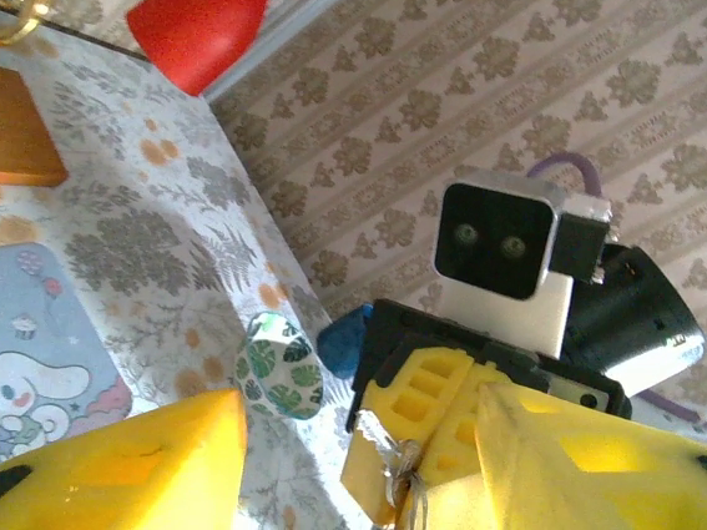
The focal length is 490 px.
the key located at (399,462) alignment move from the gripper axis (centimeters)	1.1 right, 3.8 down
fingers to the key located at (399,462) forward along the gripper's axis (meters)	0.018
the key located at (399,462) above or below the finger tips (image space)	below
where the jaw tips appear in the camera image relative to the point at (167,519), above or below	above
